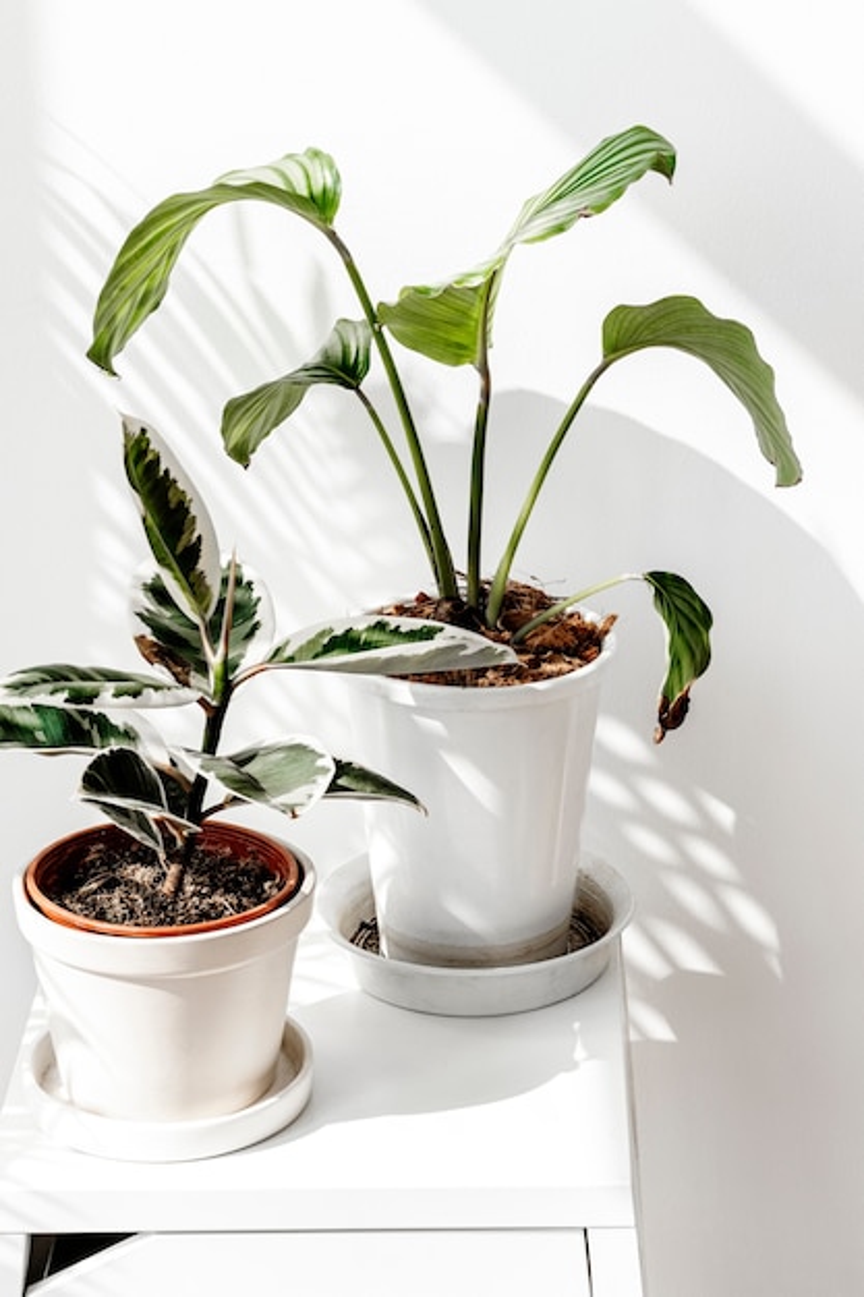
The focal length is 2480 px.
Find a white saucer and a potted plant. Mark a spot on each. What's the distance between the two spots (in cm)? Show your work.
White saucer: at (473, 981), depth ≈ 134.7 cm
Potted plant: at (469, 581), depth ≈ 134.7 cm
Offset across the image ≈ 21.7 cm
Depth offset = 134.7 - 134.7 = 0.0 cm
Distance = √(offset across the image² + depth offset²) = √(21.7² + 0.0²) = 21.7 cm
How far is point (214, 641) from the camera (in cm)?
125.8
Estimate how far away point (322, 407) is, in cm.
147.4
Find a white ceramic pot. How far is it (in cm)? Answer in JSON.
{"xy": [479, 815], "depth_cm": 131.6}
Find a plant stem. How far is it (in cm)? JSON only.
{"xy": [409, 431], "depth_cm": 133.1}
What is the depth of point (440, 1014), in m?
1.366
